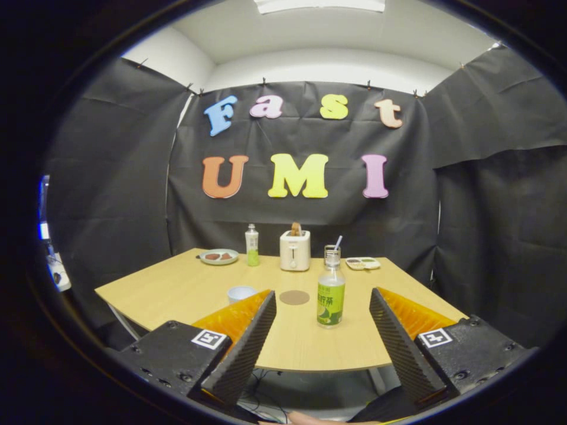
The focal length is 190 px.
Q: Please report the distance between the lens and the surface at (x=353, y=95).
A. 1.76 metres
B. 1.06 metres
A: B.
Q: How far are the surface at (x=303, y=180) and the surface at (x=353, y=95) from each other?
A. 1.81 metres
B. 3.90 metres
C. 0.39 metres
D. 0.84 metres
A: D.
Q: How much distance lies between the surface at (x=479, y=237) and the surface at (x=443, y=301), point to point?
A. 0.60 metres
B. 0.07 metres
C. 0.29 metres
D. 0.14 metres
A: A.
Q: Depth estimate for the surface at (x=303, y=180), please.
A. 1.98 metres
B. 1.10 metres
A: B.
Q: For the log: distance between the surface at (x=424, y=118) and the surface at (x=373, y=123)?
A. 0.64 metres
B. 0.21 metres
C. 0.31 metres
D. 0.44 metres
A: D.
Q: What distance separates the surface at (x=385, y=208) from the camera?
A. 1.00 metres
B. 2.08 metres
A: A.
Q: What depth does the camera see the surface at (x=443, y=301) at?
A. 0.20 metres
B. 0.33 metres
A: B.
